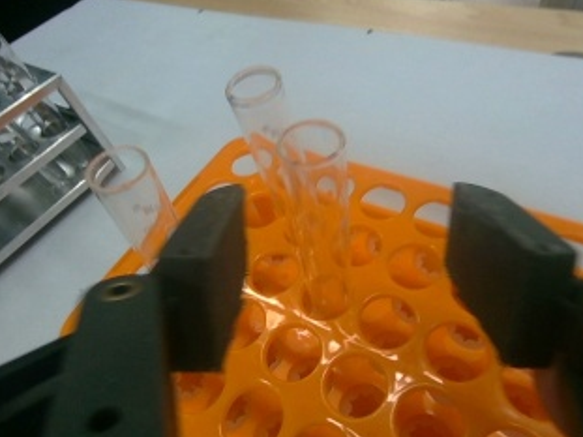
Next: pixel (525,271) or pixel (409,102), which is closer to the camera? Answer: Pixel (525,271)
How distant is pixel (409,102) from pixel (490,271)? Round it. Answer: 21 cm
Distance of pixel (81,126) from the lens? Round it. Answer: 26 cm
Range to pixel (490,271)? Round it. Answer: 8 cm
Find the real distance, not the image one, between pixel (525,271) and pixel (113,51). Round it. Answer: 44 cm
how far away is pixel (126,267) from the camera in this shot
Round it. Answer: 17 cm
How far does pixel (113,51) lie from the point of view of this shot? Round it. Answer: 41 cm
the depth at pixel (89,40)? Round it. Answer: 44 cm
